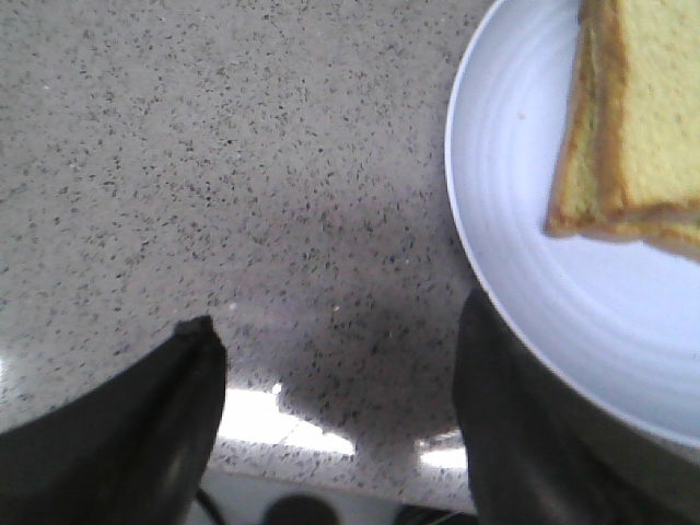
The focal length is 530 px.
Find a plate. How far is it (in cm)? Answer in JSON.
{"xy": [606, 312], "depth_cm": 23.2}
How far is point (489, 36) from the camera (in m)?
0.238
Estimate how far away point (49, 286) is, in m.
0.256
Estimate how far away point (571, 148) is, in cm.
22.9
